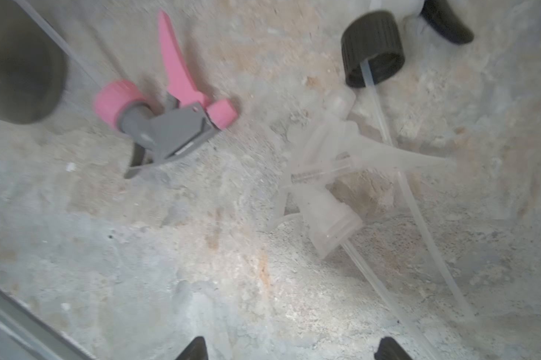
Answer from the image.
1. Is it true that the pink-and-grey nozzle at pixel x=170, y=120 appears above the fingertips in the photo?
yep
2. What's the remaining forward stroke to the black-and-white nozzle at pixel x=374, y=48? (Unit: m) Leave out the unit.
0.085
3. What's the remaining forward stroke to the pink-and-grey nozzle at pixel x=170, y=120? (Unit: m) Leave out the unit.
0.109
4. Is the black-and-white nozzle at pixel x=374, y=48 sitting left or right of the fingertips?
right
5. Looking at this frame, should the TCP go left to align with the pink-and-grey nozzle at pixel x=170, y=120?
yep
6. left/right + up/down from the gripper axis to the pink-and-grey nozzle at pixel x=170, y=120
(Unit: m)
left by 0.083, then up by 0.062
